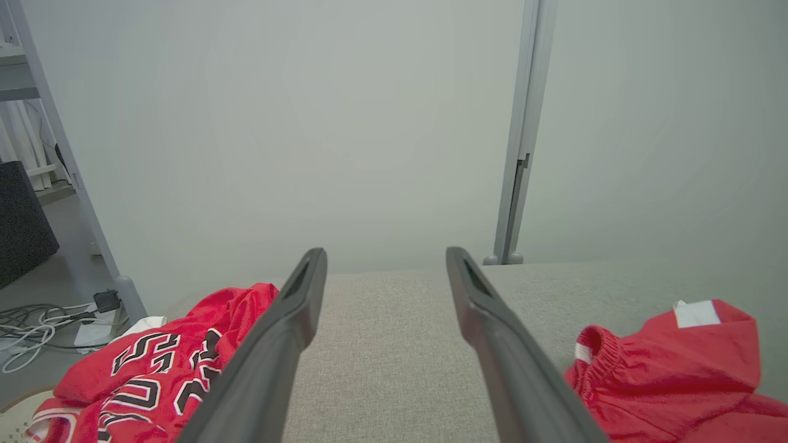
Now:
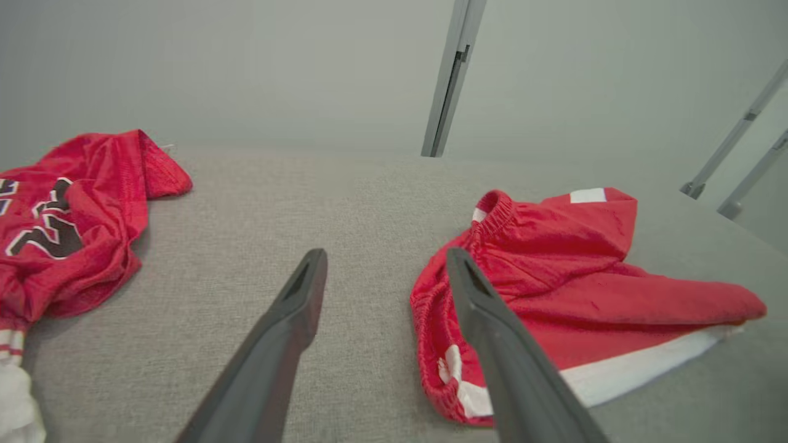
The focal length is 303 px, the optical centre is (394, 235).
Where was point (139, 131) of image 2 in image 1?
[270, 285]
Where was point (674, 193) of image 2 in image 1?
out of view
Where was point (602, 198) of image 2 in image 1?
[714, 319]
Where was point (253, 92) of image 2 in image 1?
[341, 217]
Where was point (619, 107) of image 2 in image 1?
[701, 183]
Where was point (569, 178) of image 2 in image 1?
[668, 278]
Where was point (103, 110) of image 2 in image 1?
[225, 242]
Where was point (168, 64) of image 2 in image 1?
[276, 204]
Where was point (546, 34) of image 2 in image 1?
[605, 131]
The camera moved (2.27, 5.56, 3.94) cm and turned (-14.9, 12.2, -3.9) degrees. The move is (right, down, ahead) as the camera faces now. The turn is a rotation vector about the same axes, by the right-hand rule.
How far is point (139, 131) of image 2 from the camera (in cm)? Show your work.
Match in image 1: (270, 285)
Lens distortion: too large to triangulate
Depth by eye ≈ 27.2 cm
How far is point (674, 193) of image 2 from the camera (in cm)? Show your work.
Match in image 1: out of view, so can't triangulate
Depth by eye ≈ 53.4 cm
